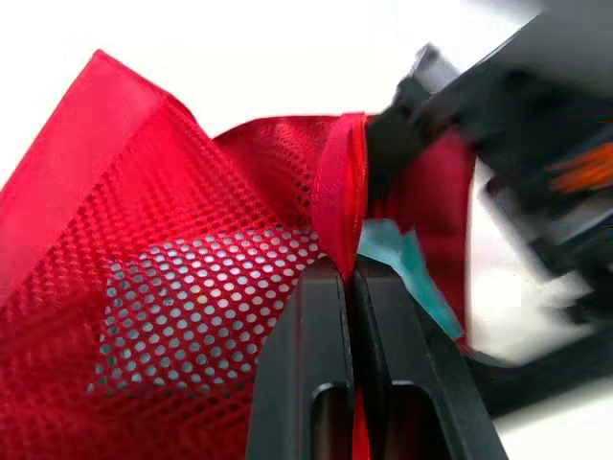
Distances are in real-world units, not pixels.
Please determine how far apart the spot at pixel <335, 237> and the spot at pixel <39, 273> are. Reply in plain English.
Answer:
~88 mm
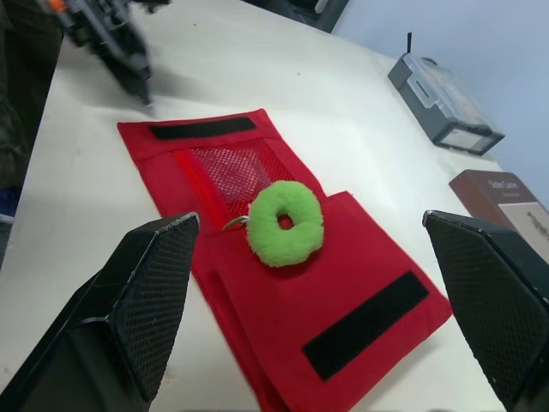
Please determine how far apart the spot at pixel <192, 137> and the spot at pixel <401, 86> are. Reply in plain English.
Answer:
~489 mm
